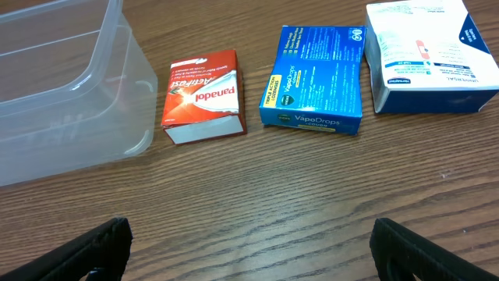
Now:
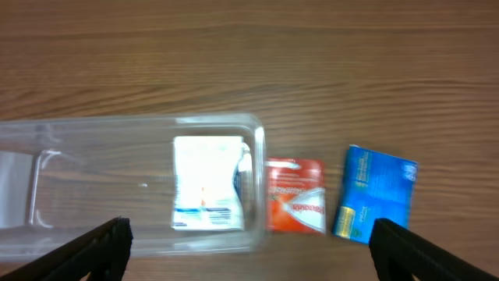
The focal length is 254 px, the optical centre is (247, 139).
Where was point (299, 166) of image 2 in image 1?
[207, 60]
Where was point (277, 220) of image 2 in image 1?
[175, 113]
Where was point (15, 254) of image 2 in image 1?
out of view
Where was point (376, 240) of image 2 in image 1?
on the gripper
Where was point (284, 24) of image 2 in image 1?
out of view
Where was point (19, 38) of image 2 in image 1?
out of view
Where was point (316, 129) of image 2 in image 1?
[237, 44]
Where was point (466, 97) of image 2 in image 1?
out of view
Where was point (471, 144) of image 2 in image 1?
hidden
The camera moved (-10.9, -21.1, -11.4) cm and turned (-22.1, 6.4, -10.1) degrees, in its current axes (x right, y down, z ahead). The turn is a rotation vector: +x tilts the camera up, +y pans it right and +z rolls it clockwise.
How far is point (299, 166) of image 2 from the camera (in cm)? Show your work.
Match in image 1: (207, 60)
Lens distortion: small
Corrected for the turn = (207, 60) rotated by (22.1, -6.4, 10.1) degrees = (192, -84)
Shift in y = -84 - 166 = -250 px
Pixels from centre = -84 - 139 = -223 px
Depth = (focal length * move down - pixels from centre * move ahead) / shift = (254 * (-21.1) - (-223) * (-11.4)) / (-250) = (-5359.4 - 2542.2) / (-250) = -7901.6 / (-250) = 31.6 cm
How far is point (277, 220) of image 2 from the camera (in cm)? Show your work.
Match in image 1: (175, 113)
Lens distortion: small
Corrected for the turn = (175, 113) rotated by (22.1, -6.4, 10.1) degrees = (147, -17)
Shift in y = -17 - 220 = -237 px
Pixels from centre = -17 - 139 = -156 px
Depth = (focal length * move down - pixels from centre * move ahead) / shift = (254 * (-21.1) - (-156) * (-11.4)) / (-237) = (-5359.4 - 1778.4) / (-237) = -7137.8 / (-237) = 30.1 cm
